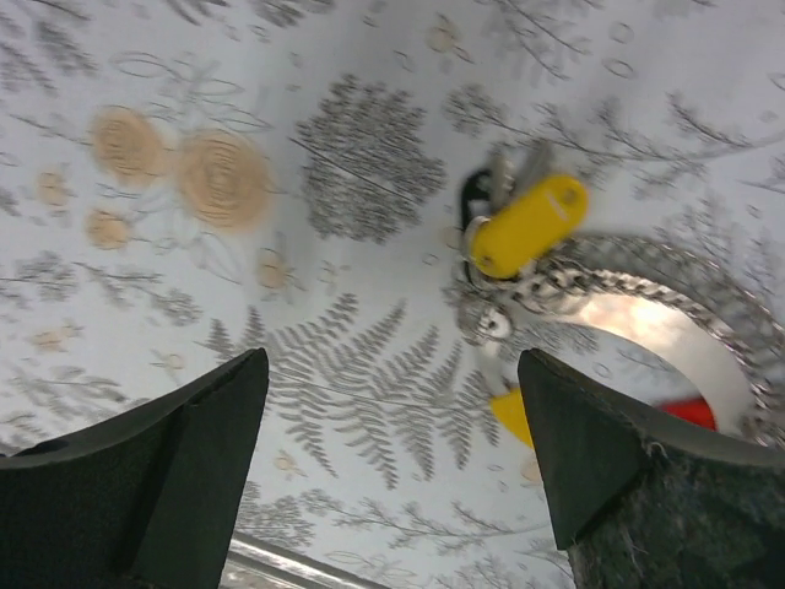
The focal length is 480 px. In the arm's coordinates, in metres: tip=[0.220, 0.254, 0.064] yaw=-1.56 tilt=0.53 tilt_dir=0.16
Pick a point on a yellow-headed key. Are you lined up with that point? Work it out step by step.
Yellow-headed key: pixel (543, 215)
Going straight down, the gripper lands at: (408, 296)
Offset right in the picture ≈ 0.051 m
Offset up in the picture ≈ 0.036 m
Picture right, in the arm's axes = (cos(yaw), sin(yaw)) = (cos(-1.56), sin(-1.56)) = (0.011, -1.000)
Picture up, in the arm's axes = (-sin(yaw), cos(yaw)) = (1.000, 0.011)
Move = offset right * picture right + offset up * picture up = 0.051 * (0.011, -1.000) + 0.036 * (1.000, 0.011) = (0.037, -0.051) m
New position = tip + move = (0.220, 0.254) + (0.037, -0.051) = (0.257, 0.203) m
Length of the move = sqrt(0.037^2 + (-0.051)^2) = 0.063 m
Lined up (within 0.02 m)? 0.063 >= 0.02, so no
